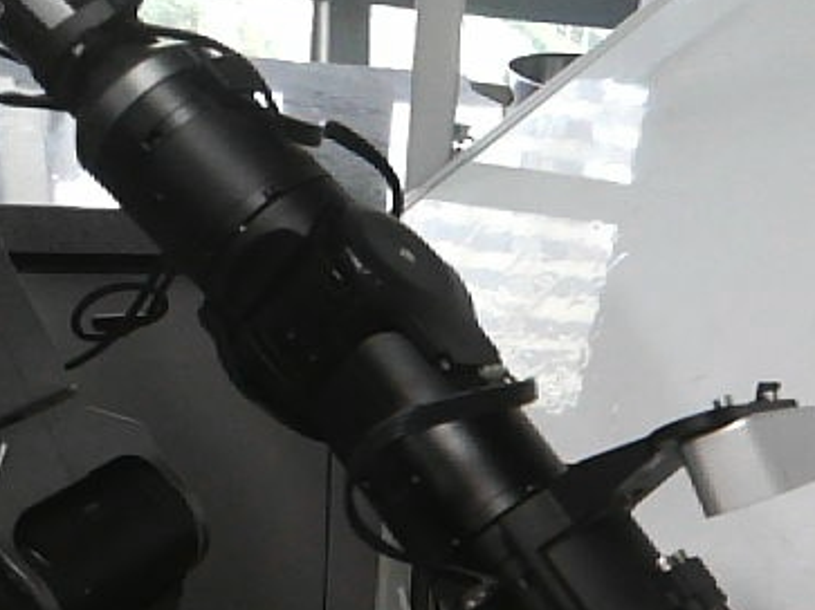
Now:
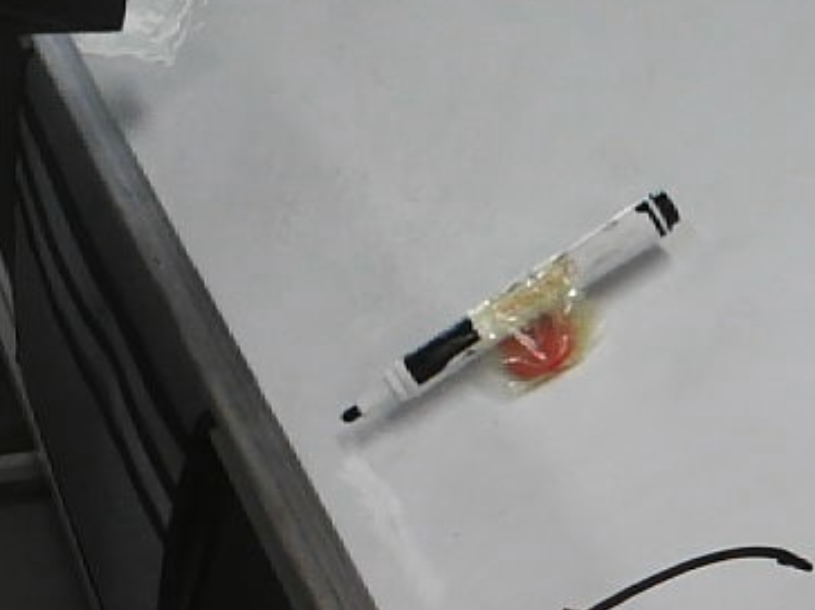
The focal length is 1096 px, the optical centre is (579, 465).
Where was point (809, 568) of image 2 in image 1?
out of view
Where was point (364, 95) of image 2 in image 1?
[775, 558]
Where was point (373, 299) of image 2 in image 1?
out of view
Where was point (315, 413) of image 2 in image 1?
out of view
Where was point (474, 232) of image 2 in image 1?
out of view
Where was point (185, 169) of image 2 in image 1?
out of view
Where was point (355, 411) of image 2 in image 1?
out of view
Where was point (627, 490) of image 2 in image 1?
out of view
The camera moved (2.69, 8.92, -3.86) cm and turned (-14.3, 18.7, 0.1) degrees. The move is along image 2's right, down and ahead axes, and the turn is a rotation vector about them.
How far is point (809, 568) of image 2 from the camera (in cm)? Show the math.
Same point in image 1: out of view, so can't triangulate
Depth ~ 34.6 cm
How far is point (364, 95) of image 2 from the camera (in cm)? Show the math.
Same point in image 1: (775, 558)
Lens distortion: small
Corrected for the turn = (775, 558) rotated by (14.3, -18.7, -0.1) degrees = (412, 280)
Parallax in y = 280 - 95 = 185 px
Pixels from centre = 280 - 465 = -185 px
Depth = (focal length * move down - pixels from centre * move ahead) / parallax = (1096 * 8.92 - (-185) * (-3.86)) / 185 = (9776.32 - 714.1) / 185 = 9062.22 / 185 = 49.0 cm
